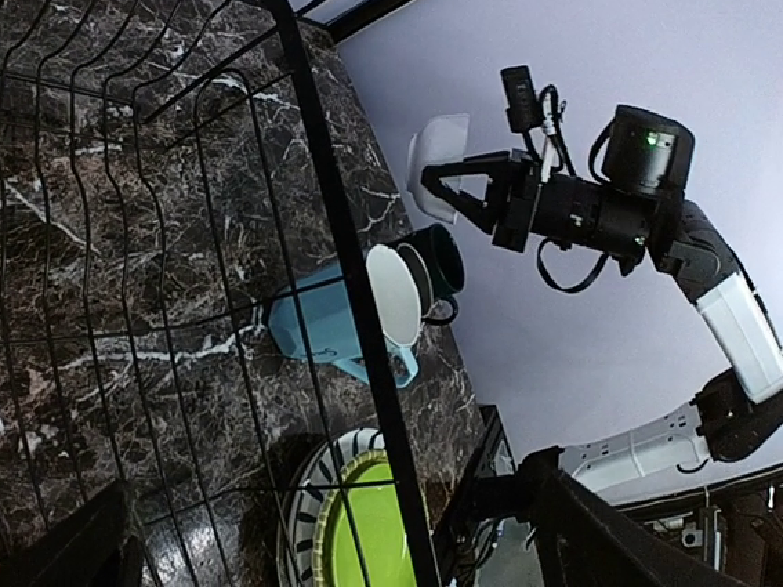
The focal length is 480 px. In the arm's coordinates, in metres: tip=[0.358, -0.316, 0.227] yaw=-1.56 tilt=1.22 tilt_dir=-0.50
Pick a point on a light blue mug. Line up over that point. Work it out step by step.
Light blue mug: at (327, 311)
Spot straight below the gripper: (30, 483)
Error right in the image ≈ 0.167 m
Error up in the image ≈ 0.146 m
Image right, in the arm's axes = (cos(yaw), sin(yaw)) = (cos(-1.56), sin(-1.56)) = (0.011, -1.000)
Image up, in the arm's axes = (-sin(yaw), cos(yaw)) = (1.000, 0.011)
Move = error right × image right + error up × image up = 0.167 × (0.011, -1.000) + 0.146 × (1.000, 0.011) = (0.148, -0.165) m
Target = tip + move = (0.358, -0.316) + (0.148, -0.165) = (0.506, -0.481) m
Length of the move = √(0.148² + (-0.165)²) = 0.222 m
Lined up before the move (within 0.02 m)? 0.222 ≥ 0.02, so no
